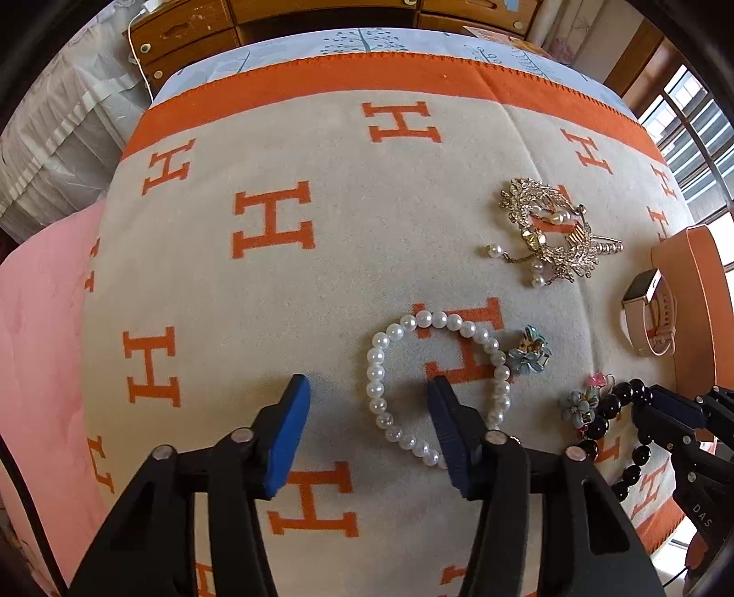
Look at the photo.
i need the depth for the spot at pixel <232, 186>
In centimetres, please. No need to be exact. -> 15 centimetres
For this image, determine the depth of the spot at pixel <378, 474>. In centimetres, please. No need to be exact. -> 12 centimetres
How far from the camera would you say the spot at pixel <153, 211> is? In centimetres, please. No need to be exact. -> 15 centimetres
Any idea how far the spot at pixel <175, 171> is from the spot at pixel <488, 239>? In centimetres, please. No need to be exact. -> 21 centimetres
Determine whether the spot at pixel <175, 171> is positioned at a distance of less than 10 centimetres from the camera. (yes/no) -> no
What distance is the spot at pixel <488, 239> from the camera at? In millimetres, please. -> 140 millimetres
